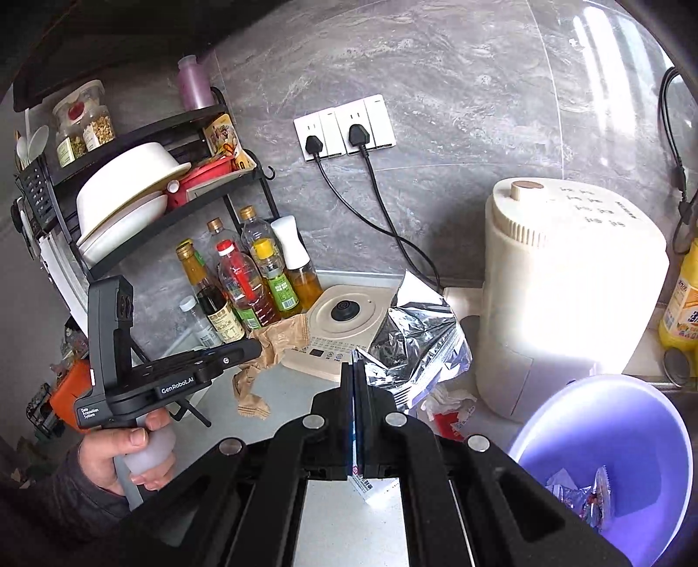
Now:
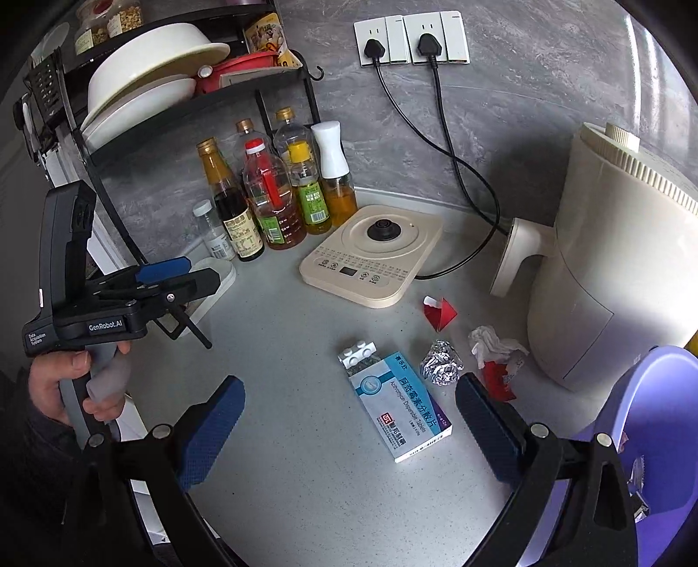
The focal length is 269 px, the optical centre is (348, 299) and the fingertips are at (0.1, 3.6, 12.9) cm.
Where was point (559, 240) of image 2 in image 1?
[485, 301]
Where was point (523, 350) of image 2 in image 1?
[472, 398]
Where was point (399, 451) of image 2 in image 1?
[368, 494]
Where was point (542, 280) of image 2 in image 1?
[480, 335]
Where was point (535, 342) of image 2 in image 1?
[482, 390]
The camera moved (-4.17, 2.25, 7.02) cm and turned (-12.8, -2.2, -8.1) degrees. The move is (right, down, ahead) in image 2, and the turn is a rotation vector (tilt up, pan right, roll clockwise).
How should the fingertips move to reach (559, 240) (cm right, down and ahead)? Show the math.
Match in image 1: (485, 301)
Lens distortion: too large to triangulate
Depth by eye: about 20.0 cm
Right of the camera: about 20.8 cm
Down from the camera: about -5.8 cm
Offset = (right, down, depth) - fingertips = (20.8, -5.8, 20.0) - (0.1, 3.6, 12.9) = (20.7, -9.4, 7.1) cm
Between the fingers? no
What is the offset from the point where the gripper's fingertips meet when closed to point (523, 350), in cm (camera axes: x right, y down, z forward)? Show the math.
Match in image 1: (472, 398)
Lens distortion: too large to triangulate
Depth by eye: about 26.0 cm
Right of the camera: about 20.3 cm
Down from the camera: about 5.9 cm
Offset = (right, down, depth) - fingertips = (20.3, 5.9, 26.0) - (0.1, 3.6, 12.9) = (20.2, 2.3, 13.1) cm
Between the fingers? no
